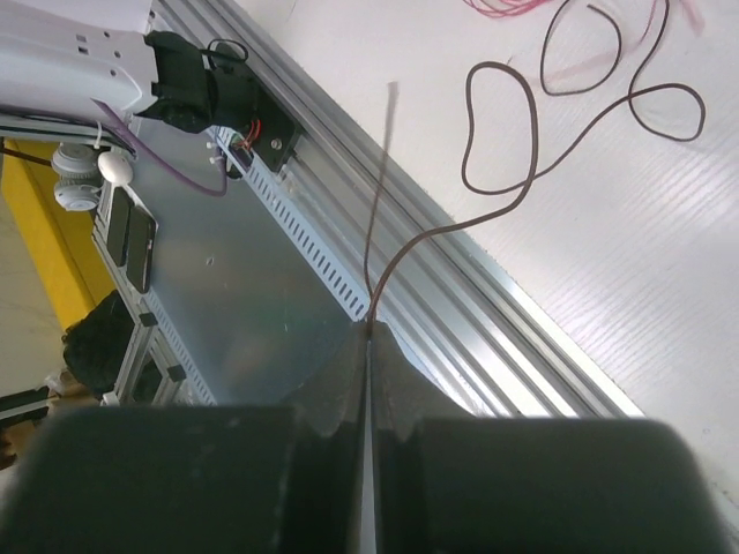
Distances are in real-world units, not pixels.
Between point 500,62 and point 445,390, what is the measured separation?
30.4 centimetres

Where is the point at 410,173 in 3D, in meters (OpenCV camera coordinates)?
(0.035, -0.101, 0.443)

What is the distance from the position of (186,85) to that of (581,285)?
0.424 m

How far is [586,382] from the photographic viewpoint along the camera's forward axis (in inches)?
14.38

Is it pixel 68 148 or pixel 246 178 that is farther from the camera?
pixel 68 148

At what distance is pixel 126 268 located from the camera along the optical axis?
86.1 cm

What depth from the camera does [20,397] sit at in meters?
2.412

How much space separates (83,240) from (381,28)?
8.876ft

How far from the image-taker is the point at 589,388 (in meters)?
0.364

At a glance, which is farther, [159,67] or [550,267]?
[159,67]

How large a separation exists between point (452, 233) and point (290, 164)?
235 mm

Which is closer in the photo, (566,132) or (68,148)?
(566,132)

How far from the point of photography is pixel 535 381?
391mm

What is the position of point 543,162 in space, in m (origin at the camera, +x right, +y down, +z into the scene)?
(0.137, -0.092, 0.363)

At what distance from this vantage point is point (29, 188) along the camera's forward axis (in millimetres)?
2584

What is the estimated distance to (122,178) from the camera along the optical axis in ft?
2.655

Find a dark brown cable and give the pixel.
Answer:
[372, 296]

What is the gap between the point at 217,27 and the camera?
60.2 centimetres
